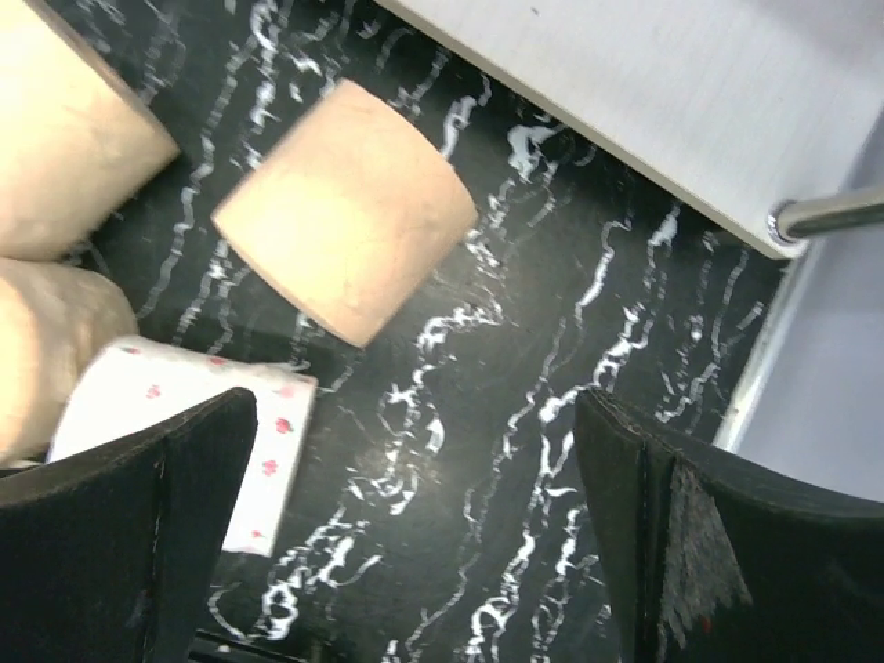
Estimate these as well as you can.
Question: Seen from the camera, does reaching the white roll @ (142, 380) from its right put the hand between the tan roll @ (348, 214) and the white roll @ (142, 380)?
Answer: Yes

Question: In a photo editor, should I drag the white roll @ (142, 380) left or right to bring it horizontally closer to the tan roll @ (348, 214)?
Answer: Right

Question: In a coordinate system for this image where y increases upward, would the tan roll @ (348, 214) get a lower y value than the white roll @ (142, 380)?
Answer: No

